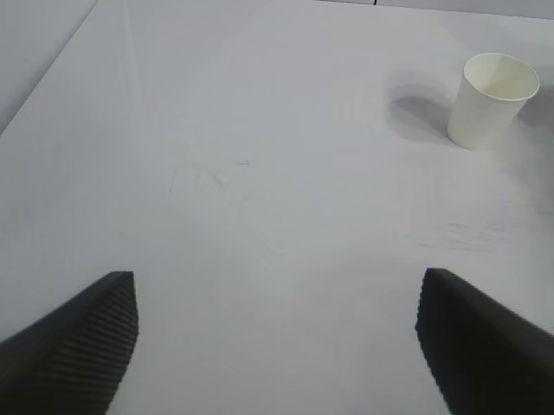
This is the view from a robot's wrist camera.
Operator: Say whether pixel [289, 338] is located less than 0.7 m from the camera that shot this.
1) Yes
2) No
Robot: 1
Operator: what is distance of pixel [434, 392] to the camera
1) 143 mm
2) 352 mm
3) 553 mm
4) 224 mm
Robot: 2
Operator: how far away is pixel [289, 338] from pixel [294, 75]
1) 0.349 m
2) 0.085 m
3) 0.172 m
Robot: 1
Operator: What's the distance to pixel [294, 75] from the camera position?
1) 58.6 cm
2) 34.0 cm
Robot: 1
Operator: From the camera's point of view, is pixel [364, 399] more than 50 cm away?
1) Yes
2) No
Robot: 2
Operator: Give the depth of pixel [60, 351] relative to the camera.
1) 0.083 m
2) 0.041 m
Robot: 1
